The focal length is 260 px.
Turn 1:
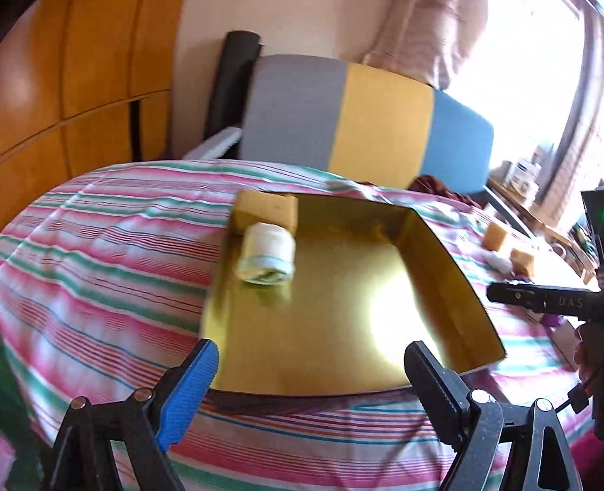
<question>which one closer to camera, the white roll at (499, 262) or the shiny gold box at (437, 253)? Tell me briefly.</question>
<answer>Closer: the shiny gold box</answer>
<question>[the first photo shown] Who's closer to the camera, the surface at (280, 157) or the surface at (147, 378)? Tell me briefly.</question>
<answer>the surface at (147, 378)</answer>
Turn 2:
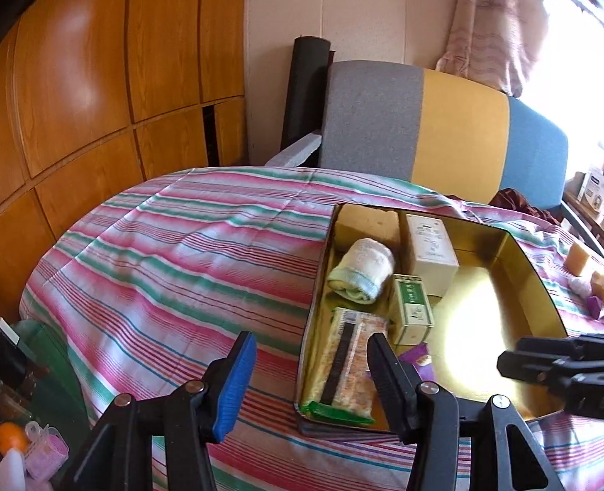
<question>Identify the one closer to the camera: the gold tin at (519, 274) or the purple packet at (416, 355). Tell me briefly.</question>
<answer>Should be the purple packet.</answer>
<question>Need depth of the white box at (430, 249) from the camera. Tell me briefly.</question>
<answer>Close to 253 millimetres.</answer>
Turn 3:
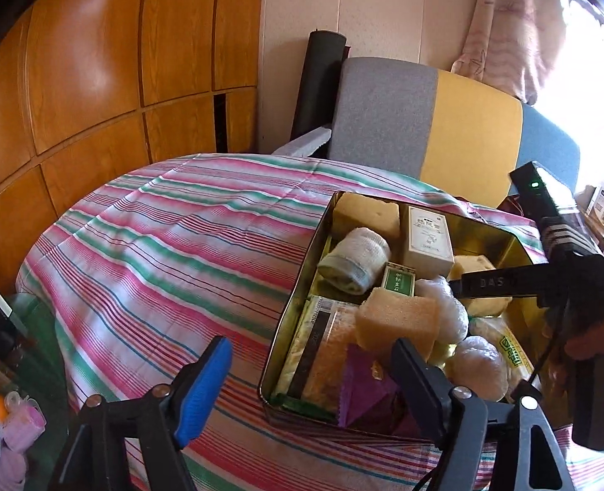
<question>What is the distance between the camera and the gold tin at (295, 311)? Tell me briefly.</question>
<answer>Estimated at 194 millimetres.</answer>
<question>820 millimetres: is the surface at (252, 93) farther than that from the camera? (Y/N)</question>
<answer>Y</answer>
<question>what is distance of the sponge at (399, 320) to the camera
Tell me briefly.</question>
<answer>Its depth is about 144 millimetres.</answer>
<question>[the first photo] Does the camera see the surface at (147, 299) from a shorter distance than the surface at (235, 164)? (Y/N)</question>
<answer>Y</answer>
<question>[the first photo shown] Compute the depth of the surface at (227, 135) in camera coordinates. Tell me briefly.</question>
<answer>Somewhere near 841 millimetres.</answer>
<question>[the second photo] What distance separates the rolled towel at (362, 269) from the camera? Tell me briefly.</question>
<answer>244 millimetres or so.</answer>
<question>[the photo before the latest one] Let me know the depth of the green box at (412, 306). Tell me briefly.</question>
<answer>It's roughly 212 millimetres from the lens.</answer>
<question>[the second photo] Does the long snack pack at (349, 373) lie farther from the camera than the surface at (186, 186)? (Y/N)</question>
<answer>N</answer>
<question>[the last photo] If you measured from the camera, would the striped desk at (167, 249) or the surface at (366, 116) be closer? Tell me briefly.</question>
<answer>That would be the striped desk at (167, 249).</answer>
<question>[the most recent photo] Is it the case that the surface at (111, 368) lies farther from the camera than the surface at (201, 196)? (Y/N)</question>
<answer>N</answer>
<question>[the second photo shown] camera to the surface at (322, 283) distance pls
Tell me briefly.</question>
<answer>Somewhere near 257 millimetres.</answer>
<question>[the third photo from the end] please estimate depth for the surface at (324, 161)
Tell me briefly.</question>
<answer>985 millimetres.</answer>
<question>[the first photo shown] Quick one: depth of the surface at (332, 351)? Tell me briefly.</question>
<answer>Estimated at 223 millimetres.</answer>
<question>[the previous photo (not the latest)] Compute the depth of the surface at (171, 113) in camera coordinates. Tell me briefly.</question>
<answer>766 millimetres or so.</answer>
